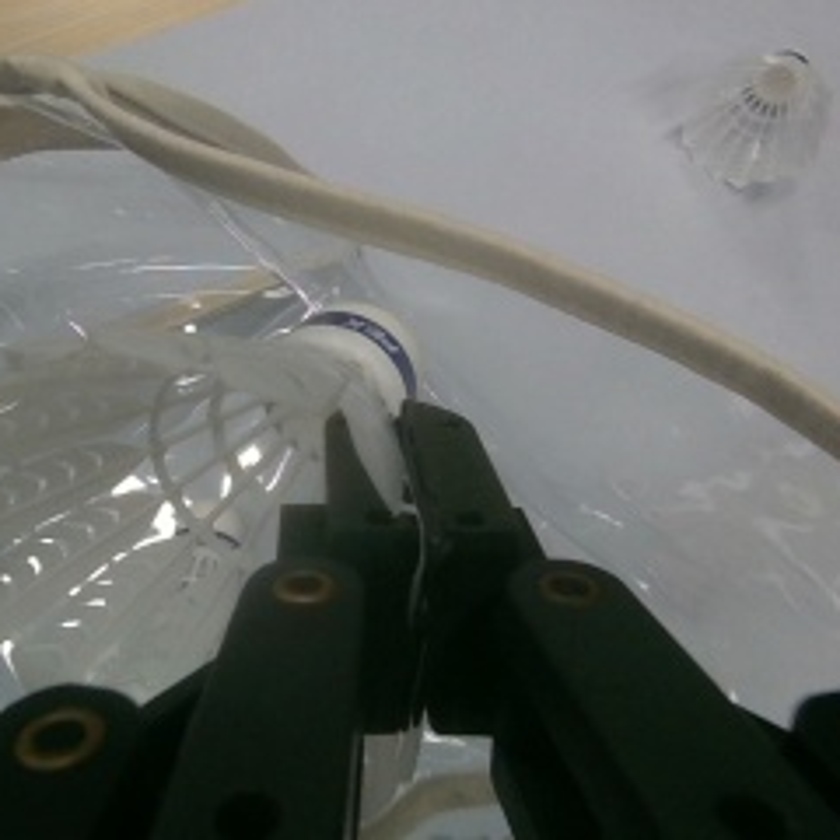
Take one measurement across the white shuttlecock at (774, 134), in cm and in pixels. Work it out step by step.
True size ≈ 6.0 cm
Edges: (725, 85), (807, 167)
Size in pixels = √((807 - 725)² + (167 - 85)²) = 116 px
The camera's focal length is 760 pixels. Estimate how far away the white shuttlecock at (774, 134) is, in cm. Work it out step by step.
Distance from the camera = focal length × true size / size in pixels = 760 × 6.0 / 116 = 39.3 cm
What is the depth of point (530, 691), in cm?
6.5
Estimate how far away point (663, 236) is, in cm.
36.7
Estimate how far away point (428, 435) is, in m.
0.109
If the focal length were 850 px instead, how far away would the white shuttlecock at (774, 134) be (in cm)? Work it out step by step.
Distance from the camera = focal length × true size / size in pixels = 850 × 6.0 / 116 = 44.0 cm
